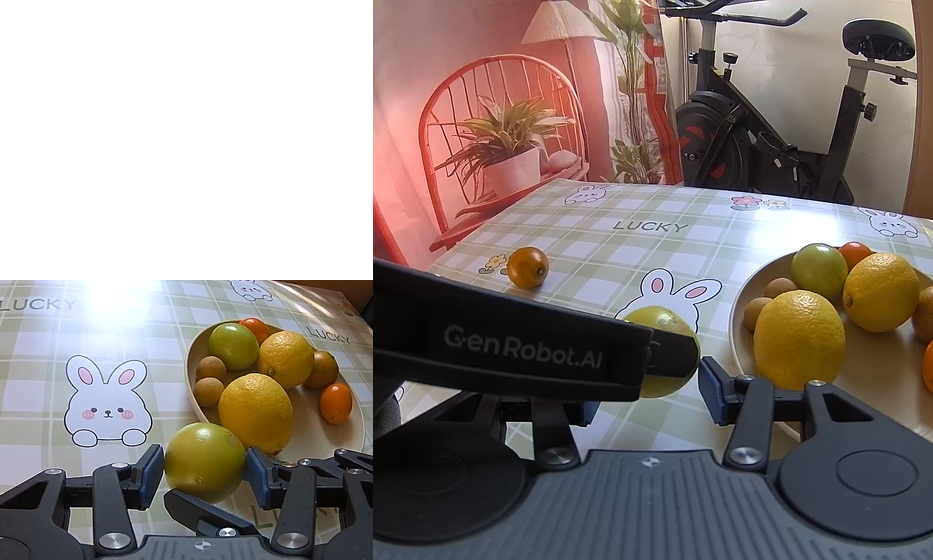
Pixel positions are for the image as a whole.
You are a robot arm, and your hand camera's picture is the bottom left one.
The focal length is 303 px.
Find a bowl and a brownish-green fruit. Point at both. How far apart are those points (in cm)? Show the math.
Bowl: at (351, 431), depth ≈ 27.6 cm
Brownish-green fruit: at (321, 369), depth ≈ 29.6 cm
Offset across the image ≈ 6.8 cm
Depth offset = 29.6 - 27.6 = 2.0 cm
Straight-line distance = √(offset across the image² + depth offset²) = √(6.8² + 2.0²) = 7.1 cm
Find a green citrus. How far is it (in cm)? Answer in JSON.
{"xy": [205, 462], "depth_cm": 13.1}
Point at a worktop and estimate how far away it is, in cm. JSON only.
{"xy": [20, 334], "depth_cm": 24.5}
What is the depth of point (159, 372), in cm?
27.2
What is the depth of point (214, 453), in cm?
13.3
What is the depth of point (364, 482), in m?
0.083
